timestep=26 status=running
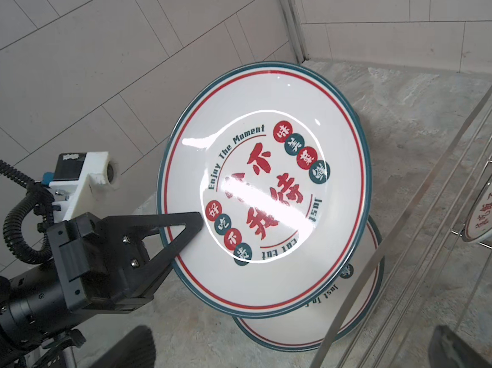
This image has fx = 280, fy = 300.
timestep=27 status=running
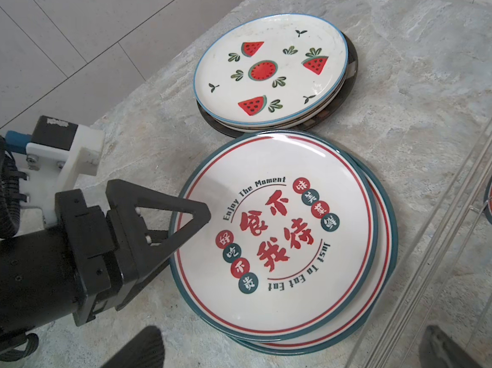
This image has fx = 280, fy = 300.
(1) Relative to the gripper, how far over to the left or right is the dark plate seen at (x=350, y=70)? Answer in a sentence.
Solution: The off-center distance of the dark plate seen at (x=350, y=70) from the gripper centerline is 88 mm to the right.
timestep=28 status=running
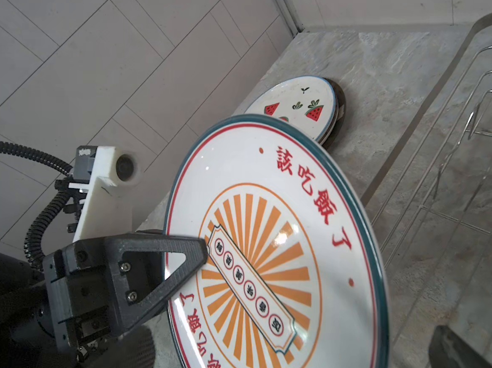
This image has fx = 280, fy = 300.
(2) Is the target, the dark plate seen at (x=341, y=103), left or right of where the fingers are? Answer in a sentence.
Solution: Horizontally, the dark plate seen at (x=341, y=103) is offset from the gripper to the right.
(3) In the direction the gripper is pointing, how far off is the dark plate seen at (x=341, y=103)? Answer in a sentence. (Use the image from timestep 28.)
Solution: The remaining forward travel before the fingers are even with the dark plate seen at (x=341, y=103) is 412 mm.
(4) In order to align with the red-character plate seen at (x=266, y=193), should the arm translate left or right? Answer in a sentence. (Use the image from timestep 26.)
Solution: Aligning the TCP with the red-character plate seen at (x=266, y=193) requires a shift to the left.
